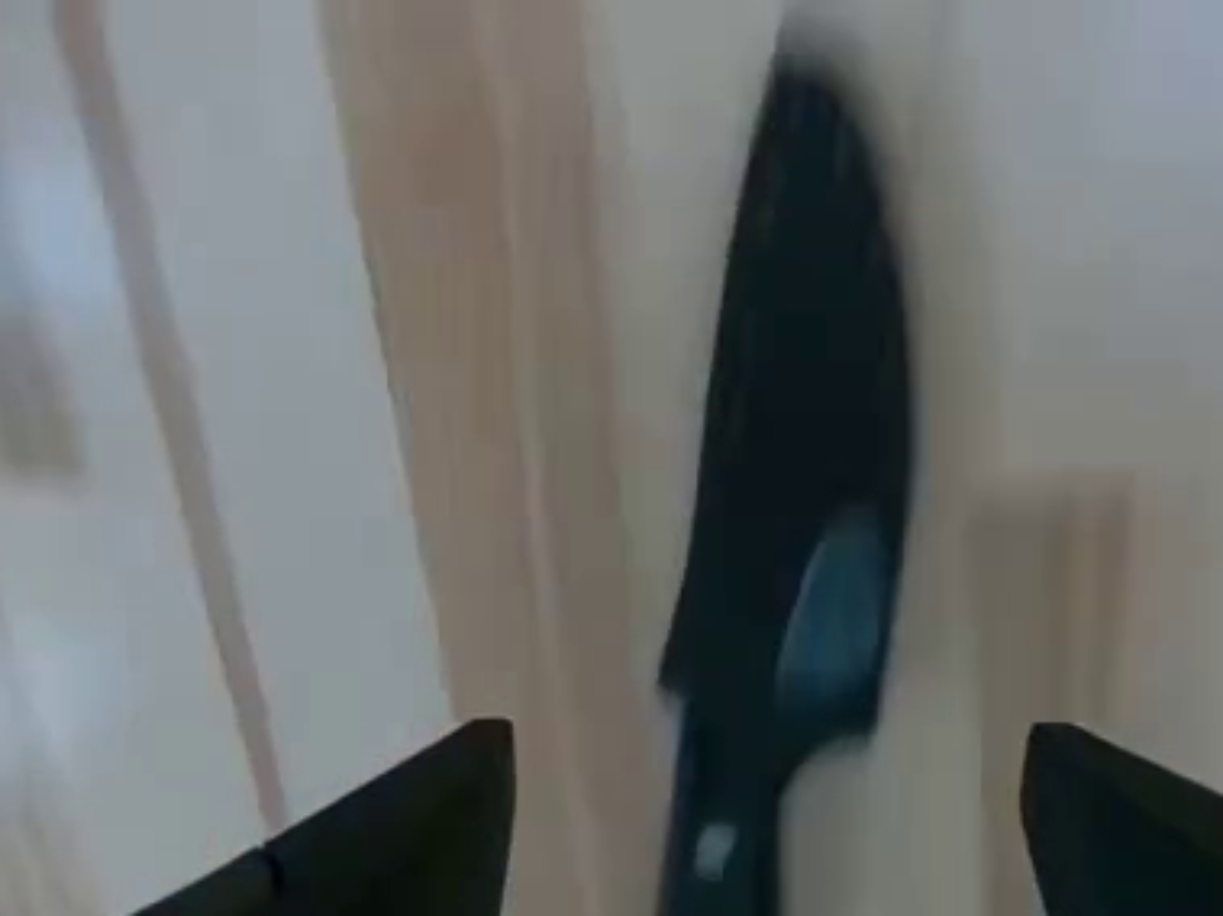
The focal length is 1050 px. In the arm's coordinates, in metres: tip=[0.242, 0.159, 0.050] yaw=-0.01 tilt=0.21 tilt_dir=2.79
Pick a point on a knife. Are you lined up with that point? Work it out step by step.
Knife: at (776, 649)
Where the gripper would land: (808, 633)
Error right in the picture ≈ -0.004 m
Error up in the picture ≈ -0.003 m
Picture right, in the arm's axes = (cos(yaw), sin(yaw)) = (cos(-0.01), sin(-0.01)) = (1.000, -0.010)
Picture up, in the arm's axes = (-sin(yaw), cos(yaw)) = (0.010, 1.000)
Move = error right × picture right + error up × picture up = -0.004 × (1.000, -0.010) + (-0.003) × (0.010, 1.000) = (-0.004, -0.003) m
New position = tip + move = (0.242, 0.159) + (-0.004, -0.003) = (0.238, 0.156) m
Distance to move = √((-0.004)² + (-0.003)²) = 0.005 m
Lined up (within 0.02 m)? 0.005 < 0.02, so yes
